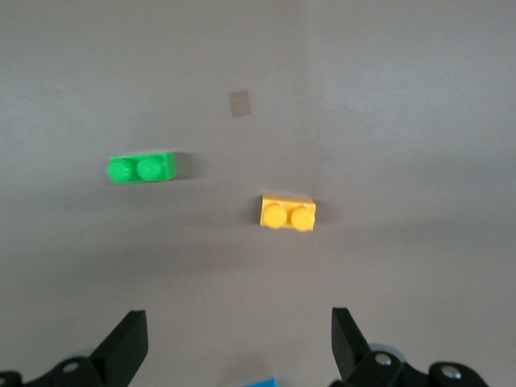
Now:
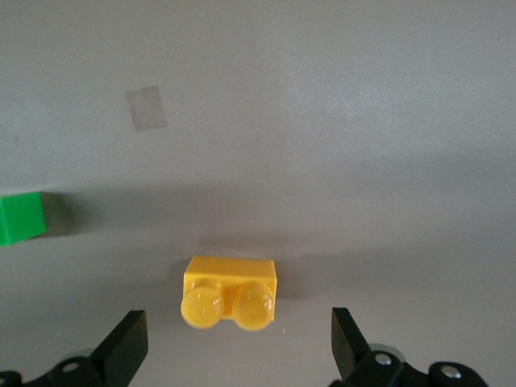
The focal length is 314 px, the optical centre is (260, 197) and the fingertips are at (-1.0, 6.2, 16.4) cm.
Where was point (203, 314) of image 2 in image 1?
[275, 219]
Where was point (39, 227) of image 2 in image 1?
[174, 173]
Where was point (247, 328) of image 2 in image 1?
[299, 229]
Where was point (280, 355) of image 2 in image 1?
[312, 258]
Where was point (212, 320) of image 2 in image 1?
[280, 223]
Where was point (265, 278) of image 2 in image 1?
[309, 205]
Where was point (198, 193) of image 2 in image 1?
[268, 156]
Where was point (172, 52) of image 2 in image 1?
[256, 69]
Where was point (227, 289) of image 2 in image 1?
[287, 209]
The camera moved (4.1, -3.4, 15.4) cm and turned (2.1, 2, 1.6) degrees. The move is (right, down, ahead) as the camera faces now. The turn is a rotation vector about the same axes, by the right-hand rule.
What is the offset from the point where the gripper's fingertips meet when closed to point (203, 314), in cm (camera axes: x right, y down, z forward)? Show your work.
In image 1: (275, 219)
Lens distortion: small
Without the rotation = (275, 219) rotated by (-2.1, -2, -1.6) degrees = (265, 230)
Disparity in y = 230 - 314 = -84 px
Pixels from centre = 230 - 197 = 33 px
Depth = (focal length * move down - pixels from centre * move ahead) / disparity = (314 * (-3.4) - 33 * 15.4) / (-84) = (-1067.6 - 508.2) / (-84) = -1575.8 / (-84) = 18.8 cm
Right of the camera = (x - centre x) * depth / focal length = (203 - 260) * 18.8 / 314 = -3.4 cm
Down from the camera = (y - centre y) * depth / focal length = (314 - 197) * 18.8 / 314 = 7.0 cm
Offset = (right, down, depth) - fingertips = (-3.4, 7.0, 18.8) - (-1.0, 6.2, 16.4) = (-2.4, 0.8, 2.4) cm
Would the fingertips close on that exact spot? no
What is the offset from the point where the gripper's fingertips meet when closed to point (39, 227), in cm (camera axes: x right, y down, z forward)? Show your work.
In image 1: (174, 173)
Lens distortion: small
Without the rotation = (174, 173) rotated by (-2.1, -2, -1.6) degrees = (162, 187)
Disparity in x = 162 - 39 = 123 px
Pixels from centre = 162 - 260 = -98 px
Depth = (focal length * move right - pixels from centre * move ahead) / disparity = (314 * 4.1 - (-98) * 15.4) / 123 = (1287.4 - (-1509.2)) / 123 = 2796.6 / 123 = 22.7 cm
Right of the camera ≈ -16.1 cm
Down from the camera ≈ 2.3 cm
Offset = (right, down, depth) - fingertips = (-16.1, 2.3, 22.7) - (-1.0, 6.2, 16.4) = (-15.1, -3.9, 6.3) cm
Would the fingertips close on that exact spot? no
